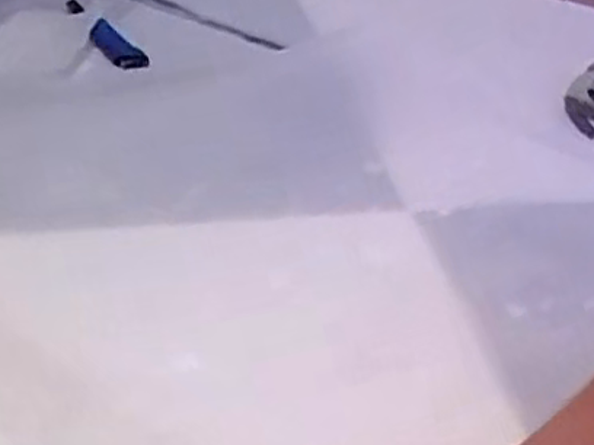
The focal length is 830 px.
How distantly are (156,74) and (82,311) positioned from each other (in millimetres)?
400

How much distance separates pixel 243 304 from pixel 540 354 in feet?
0.760

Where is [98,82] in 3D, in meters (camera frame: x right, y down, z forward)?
(-0.225, -0.158, 0.933)

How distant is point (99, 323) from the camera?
2.019ft

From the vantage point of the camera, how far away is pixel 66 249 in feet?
2.225

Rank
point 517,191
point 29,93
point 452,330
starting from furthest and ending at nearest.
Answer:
point 29,93
point 517,191
point 452,330

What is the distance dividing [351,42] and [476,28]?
0.655 ft

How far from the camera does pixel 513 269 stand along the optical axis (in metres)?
0.723

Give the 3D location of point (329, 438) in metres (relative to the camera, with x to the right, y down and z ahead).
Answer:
(0.023, 0.152, 0.573)

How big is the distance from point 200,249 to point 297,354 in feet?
0.444

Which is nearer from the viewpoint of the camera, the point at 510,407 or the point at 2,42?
the point at 510,407

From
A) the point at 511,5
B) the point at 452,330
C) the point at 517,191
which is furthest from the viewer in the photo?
the point at 511,5

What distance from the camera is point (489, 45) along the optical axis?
109.1 cm

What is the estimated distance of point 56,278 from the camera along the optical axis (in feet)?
2.107

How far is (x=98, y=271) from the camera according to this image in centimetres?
66.0

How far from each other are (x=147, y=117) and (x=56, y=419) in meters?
0.452

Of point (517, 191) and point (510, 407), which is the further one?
point (517, 191)

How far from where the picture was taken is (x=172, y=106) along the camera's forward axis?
36.52 inches

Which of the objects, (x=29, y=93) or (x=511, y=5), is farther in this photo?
(x=511, y=5)

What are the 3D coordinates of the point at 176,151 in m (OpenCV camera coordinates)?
(-0.137, -0.080, 0.942)

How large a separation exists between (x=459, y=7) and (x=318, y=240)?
1.822 feet

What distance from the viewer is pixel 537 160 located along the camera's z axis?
88.2 cm

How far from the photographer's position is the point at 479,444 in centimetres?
56.7
